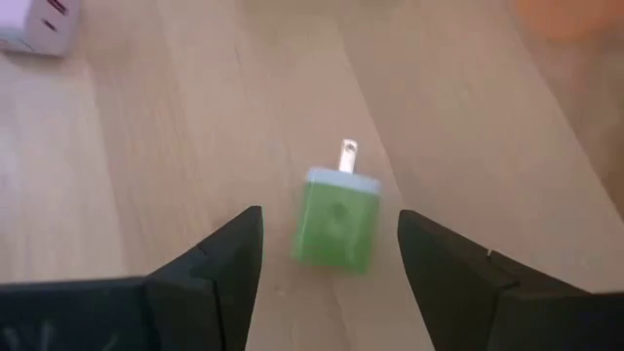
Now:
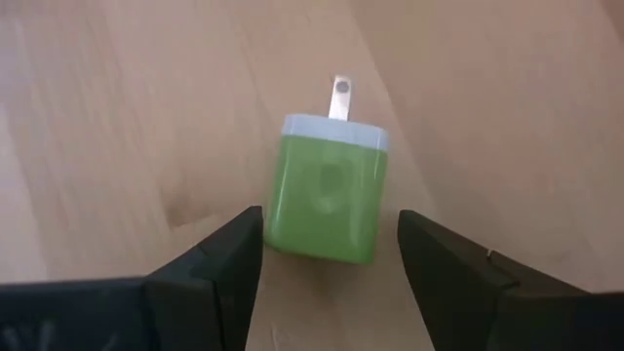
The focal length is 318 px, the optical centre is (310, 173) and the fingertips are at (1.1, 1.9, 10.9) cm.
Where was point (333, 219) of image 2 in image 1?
[341, 242]
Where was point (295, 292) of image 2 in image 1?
[310, 296]
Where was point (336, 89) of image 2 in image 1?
[345, 150]
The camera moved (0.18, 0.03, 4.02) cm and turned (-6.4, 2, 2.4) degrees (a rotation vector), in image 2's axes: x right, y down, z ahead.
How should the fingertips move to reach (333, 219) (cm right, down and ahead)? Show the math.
Match in image 1: (341, 242)
Lens distortion: small, but the shift is too small to rely on once the turn is undone
Depth ≈ 8.0 cm
Right of the camera = (x - centre x) · depth / focal length = (333 - 310) · 8.0 / 318 = 0.6 cm
Down from the camera = (y - centre y) · depth / focal length = (219 - 173) · 8.0 / 318 = 1.2 cm
From the fingertips = (right, down, depth) - fingertips = (0.6, 1.2, 8.0) - (1.1, 1.9, 10.9) = (-0.5, -0.7, -2.9) cm
If I closed now, would that point be between the fingertips? maybe
